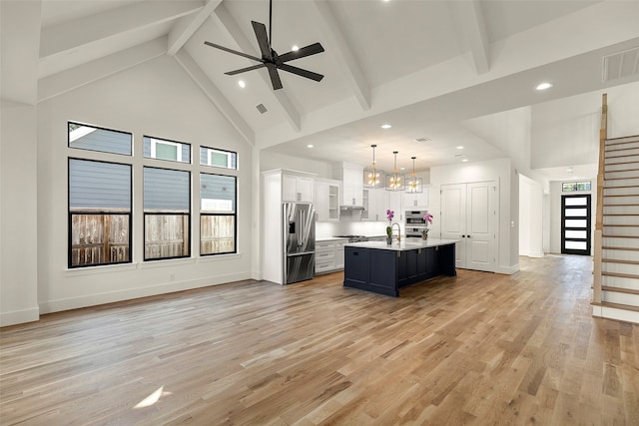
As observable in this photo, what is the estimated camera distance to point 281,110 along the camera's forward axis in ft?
18.3

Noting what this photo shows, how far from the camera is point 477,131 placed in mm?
5562

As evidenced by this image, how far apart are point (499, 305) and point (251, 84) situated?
5612 millimetres

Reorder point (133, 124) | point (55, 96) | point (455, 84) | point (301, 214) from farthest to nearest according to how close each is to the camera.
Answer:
point (301, 214), point (133, 124), point (55, 96), point (455, 84)

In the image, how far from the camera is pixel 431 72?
3840 mm

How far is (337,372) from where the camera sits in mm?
2719

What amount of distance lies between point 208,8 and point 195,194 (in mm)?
3137

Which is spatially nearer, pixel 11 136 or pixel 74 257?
pixel 11 136

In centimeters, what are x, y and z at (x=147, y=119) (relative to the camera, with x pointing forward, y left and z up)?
(531, 303, 165)

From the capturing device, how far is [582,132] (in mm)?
9148

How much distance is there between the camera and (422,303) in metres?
4.87

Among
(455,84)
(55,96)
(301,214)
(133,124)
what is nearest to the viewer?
(455,84)

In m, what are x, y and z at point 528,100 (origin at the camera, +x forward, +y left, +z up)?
(3.91, -2.71, 1.46)

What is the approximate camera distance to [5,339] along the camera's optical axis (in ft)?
11.3

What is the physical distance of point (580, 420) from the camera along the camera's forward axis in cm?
210

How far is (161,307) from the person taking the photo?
15.2ft

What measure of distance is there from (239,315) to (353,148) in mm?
4156

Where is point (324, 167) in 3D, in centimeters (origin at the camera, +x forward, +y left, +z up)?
(827, -15, 126)

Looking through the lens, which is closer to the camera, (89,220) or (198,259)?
(89,220)

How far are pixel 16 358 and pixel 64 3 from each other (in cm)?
370

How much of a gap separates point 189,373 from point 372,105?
4.00 m

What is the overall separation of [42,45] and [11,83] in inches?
23.3

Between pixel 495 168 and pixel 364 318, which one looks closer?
pixel 364 318
